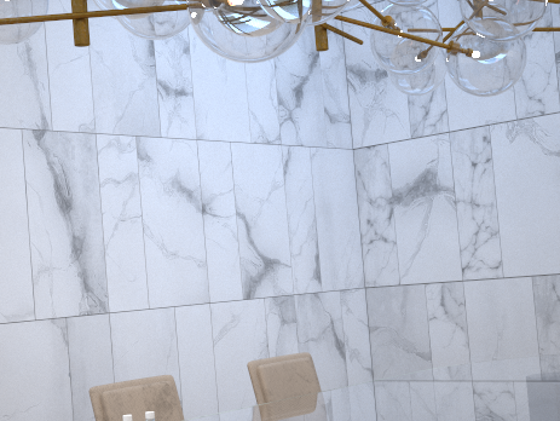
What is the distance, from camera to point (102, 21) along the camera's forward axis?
24.9 ft

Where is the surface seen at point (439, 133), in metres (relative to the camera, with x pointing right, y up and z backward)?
(1.35, 0.65, -9.15)

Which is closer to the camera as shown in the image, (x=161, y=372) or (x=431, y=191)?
(x=161, y=372)

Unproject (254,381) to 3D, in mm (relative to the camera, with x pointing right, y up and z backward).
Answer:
(-125, -836, -5225)

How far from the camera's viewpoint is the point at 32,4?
3.32 m

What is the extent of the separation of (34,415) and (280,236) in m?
2.79

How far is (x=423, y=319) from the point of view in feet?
30.3

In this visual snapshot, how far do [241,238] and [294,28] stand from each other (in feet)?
20.1

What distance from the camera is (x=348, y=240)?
31.2 feet

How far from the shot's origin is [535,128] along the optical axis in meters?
8.56

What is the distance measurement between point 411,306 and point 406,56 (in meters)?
5.47

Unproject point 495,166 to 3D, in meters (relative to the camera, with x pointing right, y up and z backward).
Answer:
(1.74, 0.36, -8.79)

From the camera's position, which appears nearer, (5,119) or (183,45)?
(5,119)

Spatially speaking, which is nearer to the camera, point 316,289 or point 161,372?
point 161,372

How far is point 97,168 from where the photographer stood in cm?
740

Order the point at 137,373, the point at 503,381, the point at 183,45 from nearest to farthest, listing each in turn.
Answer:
the point at 503,381 < the point at 137,373 < the point at 183,45

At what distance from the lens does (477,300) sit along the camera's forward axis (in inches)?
350

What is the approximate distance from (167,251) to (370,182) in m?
2.46

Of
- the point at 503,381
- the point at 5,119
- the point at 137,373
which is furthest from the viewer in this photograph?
the point at 137,373

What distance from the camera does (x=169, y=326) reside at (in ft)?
25.5

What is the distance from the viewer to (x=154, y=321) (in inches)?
301

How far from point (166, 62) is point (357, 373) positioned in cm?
327

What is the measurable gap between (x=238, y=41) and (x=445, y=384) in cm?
305
